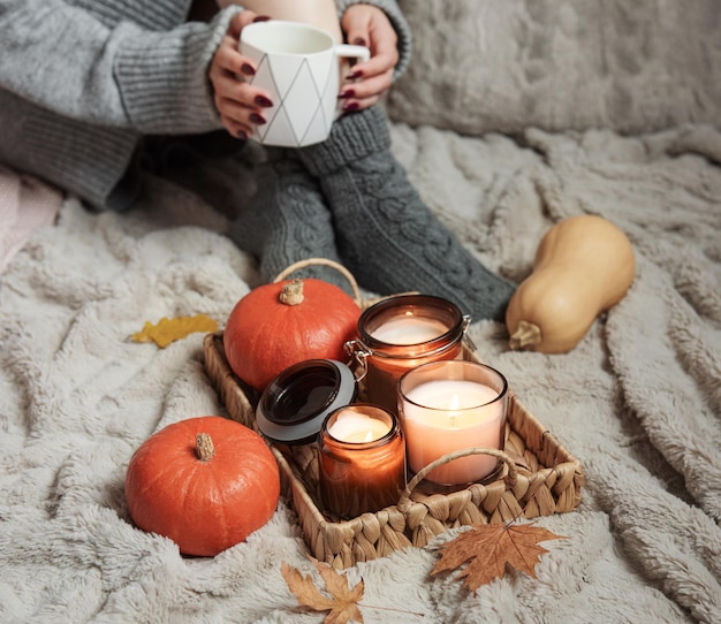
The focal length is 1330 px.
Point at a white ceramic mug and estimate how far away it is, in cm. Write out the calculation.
Position in the image: (296, 80)
Edges: (290, 22), (303, 145)
Apparent span = sqrt((303 - 290)^2 + (145 - 22)^2) = 124 px
True span ≈ 10.7 cm
Distance = focal length * true span / apparent span = 1330 * 10.7 / 124 = 114.8 cm
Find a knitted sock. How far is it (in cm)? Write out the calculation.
Position in the image: (394, 222)
Edges: (325, 142), (495, 319)
Apparent span = sqrt((495 - 325)^2 + (319 - 142)^2) = 245 px
True span ≈ 24.1 cm
Distance = focal length * true span / apparent span = 1330 * 24.1 / 245 = 130.8 cm
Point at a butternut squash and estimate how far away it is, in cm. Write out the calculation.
Position in the image: (570, 284)
Edges: (521, 348), (615, 226)
Apparent span = sqrt((615 - 521)^2 + (348 - 226)^2) = 154 px
True span ≈ 13.9 cm
Distance = focal length * true span / apparent span = 1330 * 13.9 / 154 = 120.0 cm
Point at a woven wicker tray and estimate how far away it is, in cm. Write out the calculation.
Position in the image: (415, 509)
Edges: (228, 412), (577, 502)
Apparent span = sqrt((577 - 228)^2 + (502 - 412)^2) = 360 px
True span ≈ 25.9 cm
Distance = focal length * true span / apparent span = 1330 * 25.9 / 360 = 95.7 cm
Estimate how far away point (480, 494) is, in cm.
94.4
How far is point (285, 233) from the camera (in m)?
1.30
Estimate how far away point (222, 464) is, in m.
0.95
